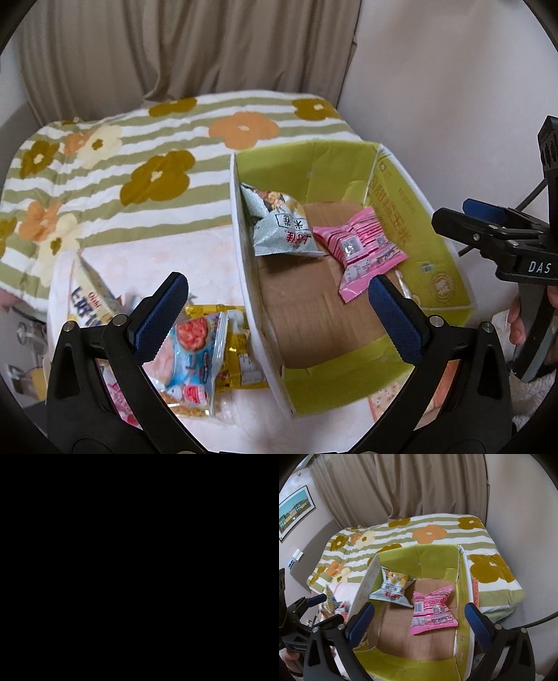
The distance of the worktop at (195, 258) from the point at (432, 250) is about 351 millimetres.
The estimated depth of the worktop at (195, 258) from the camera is 312 millimetres.
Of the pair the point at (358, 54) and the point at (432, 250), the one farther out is the point at (358, 54).
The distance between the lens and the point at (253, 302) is 180 millimetres.
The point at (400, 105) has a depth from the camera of 763 millimetres.
